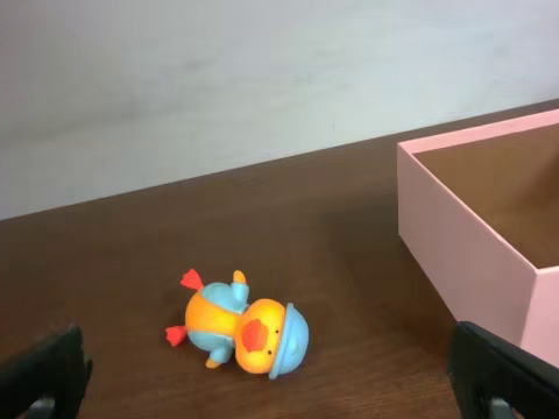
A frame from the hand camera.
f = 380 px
**Question:** Estimate the camera's range to the surface at (75, 44). A rough figure will do.
**Answer:** 513 mm.

**Question:** Given the surface at (138, 391) and the surface at (338, 163), return the one farther from the camera.
**Answer:** The surface at (338, 163).

**Question:** What's the depth to the surface at (106, 68)? A rough figure will do.
**Answer:** 531 mm.

**Question:** For this photo, is the surface at (545, 225) or the surface at (220, 168) closer to the camera?
**Answer:** The surface at (545, 225).

**Question:** How far does the surface at (360, 371) lie from the point of view of this shot? A rough figure will do.
**Answer:** 268 mm.

